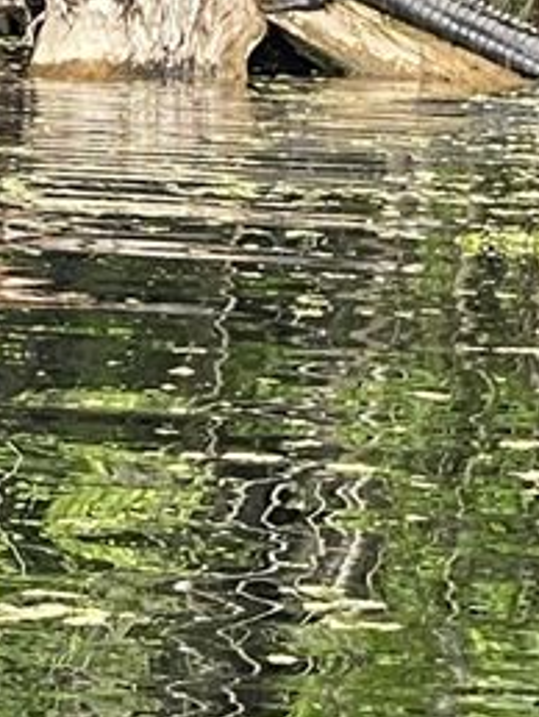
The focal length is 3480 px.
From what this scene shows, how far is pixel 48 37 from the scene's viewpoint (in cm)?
1972

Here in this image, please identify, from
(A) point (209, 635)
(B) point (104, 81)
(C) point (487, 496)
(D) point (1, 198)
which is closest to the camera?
(A) point (209, 635)

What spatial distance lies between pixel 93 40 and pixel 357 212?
7.63 m

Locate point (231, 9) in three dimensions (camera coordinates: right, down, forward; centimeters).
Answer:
(-22, -200, 1991)

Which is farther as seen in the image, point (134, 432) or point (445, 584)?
point (134, 432)

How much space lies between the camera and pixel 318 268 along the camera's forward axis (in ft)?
34.8

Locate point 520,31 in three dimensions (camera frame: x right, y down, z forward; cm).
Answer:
(145, -188, 1998)

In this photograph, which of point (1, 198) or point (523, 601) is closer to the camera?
point (523, 601)

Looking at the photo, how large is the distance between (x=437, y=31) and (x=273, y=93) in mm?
1694

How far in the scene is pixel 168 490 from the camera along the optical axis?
6.84 metres

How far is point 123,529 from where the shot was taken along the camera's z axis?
21.1ft

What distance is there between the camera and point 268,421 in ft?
25.5

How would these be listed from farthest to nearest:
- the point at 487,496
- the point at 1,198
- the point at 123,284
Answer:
the point at 1,198, the point at 123,284, the point at 487,496

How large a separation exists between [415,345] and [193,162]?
196 inches

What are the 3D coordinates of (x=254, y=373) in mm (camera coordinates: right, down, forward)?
(-37, 37, 8441)

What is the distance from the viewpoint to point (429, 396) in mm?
8265

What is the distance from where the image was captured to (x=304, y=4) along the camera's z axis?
20368 millimetres

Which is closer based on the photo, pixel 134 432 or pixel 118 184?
pixel 134 432

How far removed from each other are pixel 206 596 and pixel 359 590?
11.4 inches

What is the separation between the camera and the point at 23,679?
5270 millimetres

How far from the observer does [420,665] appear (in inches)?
215

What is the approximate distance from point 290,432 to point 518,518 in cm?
99

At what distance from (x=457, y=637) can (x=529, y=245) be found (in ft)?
19.4
